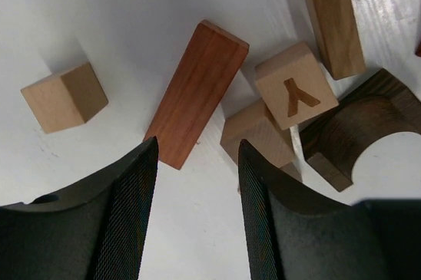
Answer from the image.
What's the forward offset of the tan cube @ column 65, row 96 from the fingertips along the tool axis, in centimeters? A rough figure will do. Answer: About 3 centimeters along the axis.
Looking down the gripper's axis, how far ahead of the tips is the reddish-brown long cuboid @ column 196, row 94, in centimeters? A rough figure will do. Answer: I'd say 3 centimeters.
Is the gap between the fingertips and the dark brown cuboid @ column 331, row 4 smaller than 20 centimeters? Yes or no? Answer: yes
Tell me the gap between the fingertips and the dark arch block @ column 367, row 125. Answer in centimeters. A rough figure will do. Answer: About 9 centimeters from the dark arch block @ column 367, row 125.
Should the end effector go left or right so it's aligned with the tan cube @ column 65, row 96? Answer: Left for the tan cube @ column 65, row 96.
